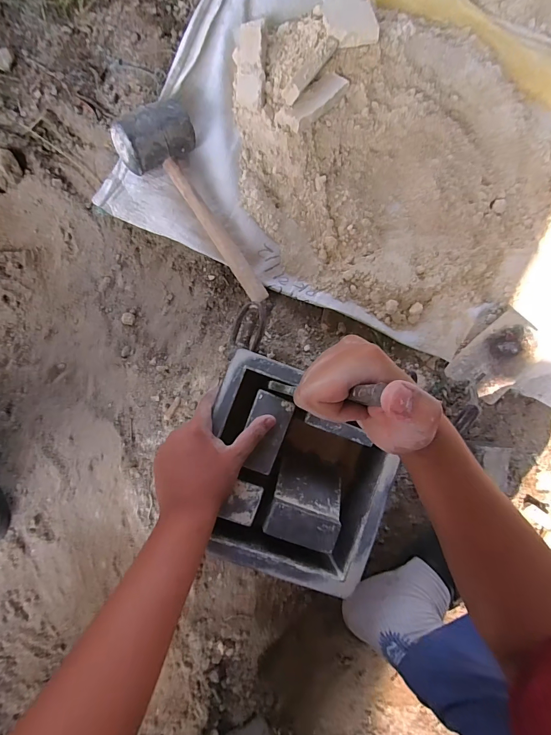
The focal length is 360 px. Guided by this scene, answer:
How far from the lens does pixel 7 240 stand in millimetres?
517

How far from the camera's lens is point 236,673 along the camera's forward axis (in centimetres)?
54.0

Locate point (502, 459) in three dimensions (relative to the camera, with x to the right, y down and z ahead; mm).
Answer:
(362, 147, 577)

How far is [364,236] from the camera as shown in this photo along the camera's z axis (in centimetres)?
56.1

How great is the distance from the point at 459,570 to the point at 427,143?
0.581 meters

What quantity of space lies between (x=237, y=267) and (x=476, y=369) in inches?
16.46

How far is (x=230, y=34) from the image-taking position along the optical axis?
513 mm

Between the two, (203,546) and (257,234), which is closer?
(203,546)

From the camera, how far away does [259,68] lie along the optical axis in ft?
1.617

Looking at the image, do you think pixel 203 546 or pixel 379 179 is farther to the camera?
pixel 379 179

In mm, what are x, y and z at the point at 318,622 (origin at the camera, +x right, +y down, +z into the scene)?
(69, 407, 578)

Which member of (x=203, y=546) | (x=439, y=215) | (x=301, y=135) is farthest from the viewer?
(x=439, y=215)

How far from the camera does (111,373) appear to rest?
0.535 m

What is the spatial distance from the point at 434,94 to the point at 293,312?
38.7cm

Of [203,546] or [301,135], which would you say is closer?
[203,546]

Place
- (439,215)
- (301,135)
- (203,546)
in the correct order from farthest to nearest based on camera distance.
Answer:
(439,215), (301,135), (203,546)

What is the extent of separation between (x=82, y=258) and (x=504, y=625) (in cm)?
64.1

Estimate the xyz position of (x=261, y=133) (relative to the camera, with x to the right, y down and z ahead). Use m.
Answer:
(-0.021, -0.336, 0.519)

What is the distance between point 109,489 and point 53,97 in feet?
1.848

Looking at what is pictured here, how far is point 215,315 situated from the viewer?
55.0 cm

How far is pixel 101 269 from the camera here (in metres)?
0.533

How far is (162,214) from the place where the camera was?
516 mm

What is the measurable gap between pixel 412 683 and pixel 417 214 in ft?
2.110
